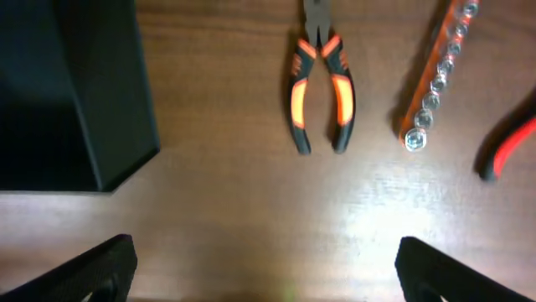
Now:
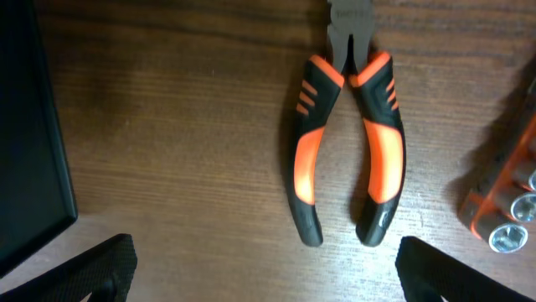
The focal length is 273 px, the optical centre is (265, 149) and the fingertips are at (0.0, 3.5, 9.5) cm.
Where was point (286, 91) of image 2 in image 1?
[283, 63]
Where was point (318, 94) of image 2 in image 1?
[302, 62]
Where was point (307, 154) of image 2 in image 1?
[298, 96]
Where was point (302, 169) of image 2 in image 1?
[296, 106]
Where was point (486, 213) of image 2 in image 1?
[405, 127]
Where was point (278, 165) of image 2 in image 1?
[282, 107]
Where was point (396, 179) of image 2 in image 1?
[350, 109]
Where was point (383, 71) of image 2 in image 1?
[338, 46]
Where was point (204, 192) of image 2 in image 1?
[238, 128]
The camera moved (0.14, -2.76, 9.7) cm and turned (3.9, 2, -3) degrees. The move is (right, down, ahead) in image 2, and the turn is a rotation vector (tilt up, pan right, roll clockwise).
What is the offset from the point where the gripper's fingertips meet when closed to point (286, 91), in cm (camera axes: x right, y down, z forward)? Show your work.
In image 1: (283, 63)
Lens distortion: small
Without the rotation = (283, 63) rotated by (-3.9, -2, 3) degrees = (277, 84)
Parallax in x = 277 - 286 = -9 px, too small to triangulate
Estimated depth ≈ 13.1 cm
Right of the camera = (x - centre x) * depth / focal length = (286 - 265) * 13.1 / 273 = 1.0 cm
Down from the camera = (y - centre y) * depth / focal length = (91 - 149) * 13.1 / 273 = -2.8 cm
Offset = (right, down, depth) - fingertips = (1.0, -2.8, 13.1) - (0.0, 3.5, 9.5) = (1.0, -6.3, 3.6) cm
Between the fingers? no
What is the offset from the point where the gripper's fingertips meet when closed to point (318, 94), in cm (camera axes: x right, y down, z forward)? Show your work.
In image 1: (302, 62)
Lens distortion: small
Without the rotation = (302, 62) rotated by (-3.9, -2, 3) degrees = (296, 84)
Parallax in x = 296 - 318 = -22 px
Pixels from centre = 296 - 265 = 31 px
Depth = (focal length * move right - pixels from centre * move ahead) / parallax = (273 * 0.14 - 31 * 9.7) / (-22) = (38.22 - 300.7) / (-22) = -262.48 / (-22) = 11.9 cm
Right of the camera = (x - centre x) * depth / focal length = (318 - 265) * 11.9 / 273 = 2.3 cm
Down from the camera = (y - centre y) * depth / focal length = (94 - 149) * 11.9 / 273 = -2.4 cm
Offset = (right, down, depth) - fingertips = (2.3, -2.4, 11.9) - (0.0, 3.5, 9.5) = (2.3, -5.9, 2.4) cm
Between the fingers? no
